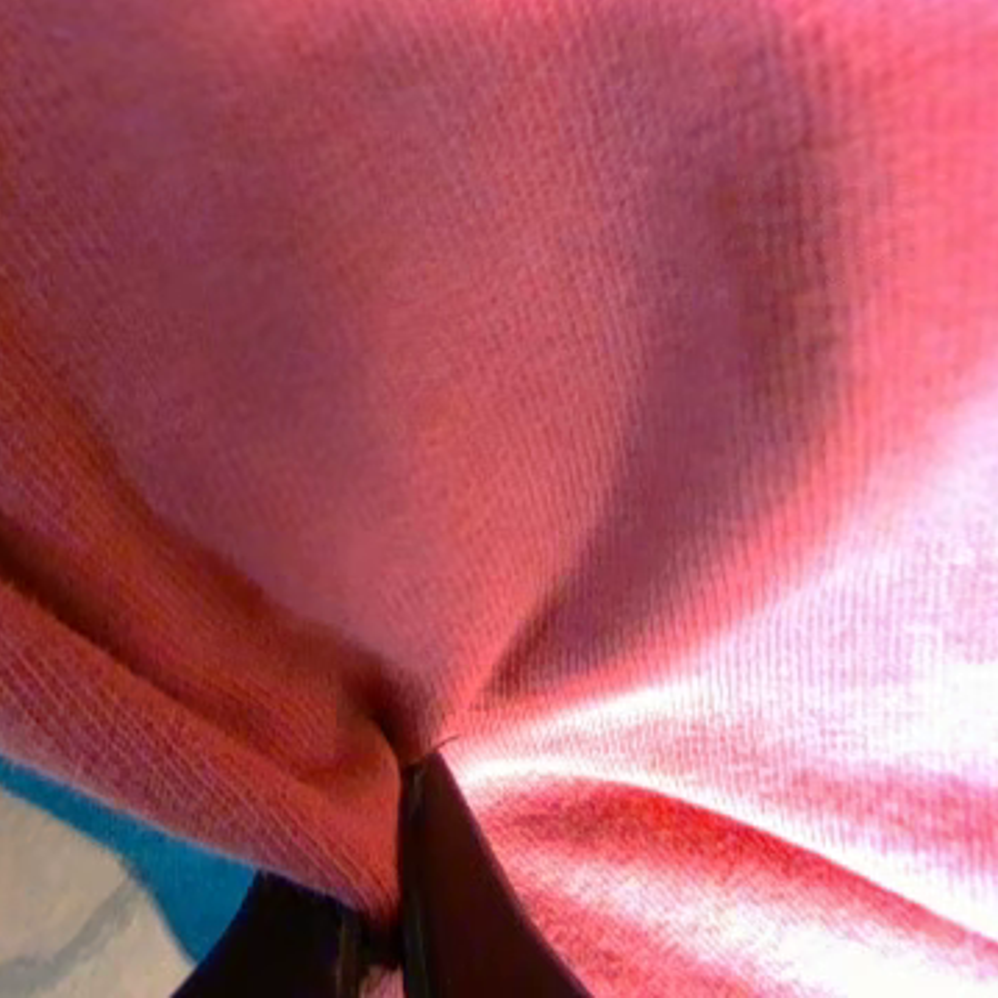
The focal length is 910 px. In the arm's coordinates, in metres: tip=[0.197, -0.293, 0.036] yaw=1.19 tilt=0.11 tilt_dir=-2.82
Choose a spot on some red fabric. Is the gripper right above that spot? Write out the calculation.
Red fabric: pixel (298, 387)
Going straight down, the gripper lands at: (392, 642)
Error right in the picture ~ -0.012 m
Error up in the picture ~ 0.038 m
Picture right, in the arm's axes = (cos(yaw), sin(yaw)) = (cos(1.19), sin(1.19)) = (0.372, 0.928)
Picture up, in the arm's axes = (-sin(yaw), cos(yaw)) = (-0.928, 0.372)
Move = error right * picture right + error up * picture up = -0.012 * (0.372, 0.928) + 0.038 * (-0.928, 0.372) = (-0.040, 0.003) m
New position = tip + move = (0.197, -0.293) + (-0.040, 0.003) = (0.157, -0.290) m
Distance to move = sqrt((-0.040)**2 + 0.003**2) = 0.040 m
Lined up (within 0.02 m)? 0.040 >= 0.02, so no
